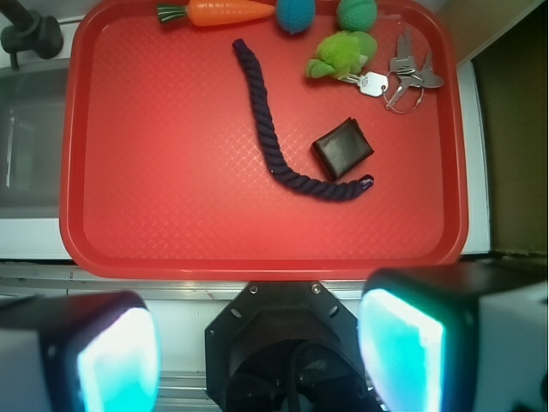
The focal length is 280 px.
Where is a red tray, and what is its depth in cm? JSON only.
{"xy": [172, 223], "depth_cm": 28.7}
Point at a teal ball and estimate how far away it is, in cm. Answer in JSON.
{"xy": [356, 13], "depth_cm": 27.1}
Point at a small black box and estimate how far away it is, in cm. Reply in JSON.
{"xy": [342, 148], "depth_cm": 27.2}
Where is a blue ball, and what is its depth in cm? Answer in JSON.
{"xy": [293, 14], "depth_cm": 27.2}
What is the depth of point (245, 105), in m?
0.295
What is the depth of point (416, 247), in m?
0.290
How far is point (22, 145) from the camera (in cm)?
29.6
